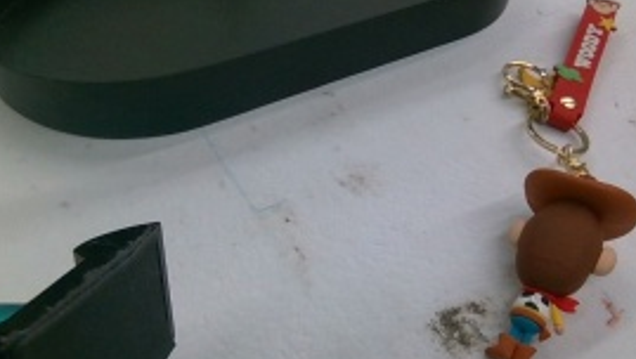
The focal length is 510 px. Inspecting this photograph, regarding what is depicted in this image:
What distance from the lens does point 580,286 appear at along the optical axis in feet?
0.535

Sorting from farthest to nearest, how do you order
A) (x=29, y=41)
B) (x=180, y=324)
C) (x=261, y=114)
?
(x=29, y=41)
(x=261, y=114)
(x=180, y=324)

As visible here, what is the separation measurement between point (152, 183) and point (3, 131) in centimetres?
7.1

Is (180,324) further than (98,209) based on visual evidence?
No

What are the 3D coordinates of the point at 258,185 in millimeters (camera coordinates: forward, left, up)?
(207, 23, -3)

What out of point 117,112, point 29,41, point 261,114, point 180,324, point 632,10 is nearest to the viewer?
point 180,324

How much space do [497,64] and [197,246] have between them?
17.8cm

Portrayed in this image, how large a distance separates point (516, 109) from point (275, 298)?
0.488ft

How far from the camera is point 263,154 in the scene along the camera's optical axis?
0.715ft

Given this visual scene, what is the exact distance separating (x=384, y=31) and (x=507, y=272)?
0.128 meters

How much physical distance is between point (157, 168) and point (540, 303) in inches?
6.02

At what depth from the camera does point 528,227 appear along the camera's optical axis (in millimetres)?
172

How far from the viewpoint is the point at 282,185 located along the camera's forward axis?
20.7 centimetres

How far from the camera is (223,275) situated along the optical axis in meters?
0.179

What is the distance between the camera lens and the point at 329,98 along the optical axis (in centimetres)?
24.3

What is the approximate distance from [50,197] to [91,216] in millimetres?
19

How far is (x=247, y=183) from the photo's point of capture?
208mm

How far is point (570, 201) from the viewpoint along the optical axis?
0.559 feet

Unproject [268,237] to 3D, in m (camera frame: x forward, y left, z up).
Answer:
(0.190, 0.018, -0.022)

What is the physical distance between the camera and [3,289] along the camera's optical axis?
174 millimetres

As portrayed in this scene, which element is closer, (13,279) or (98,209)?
(13,279)

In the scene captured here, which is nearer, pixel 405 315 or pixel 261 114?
pixel 405 315

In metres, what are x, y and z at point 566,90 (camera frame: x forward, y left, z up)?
(0.240, -0.119, 0.043)
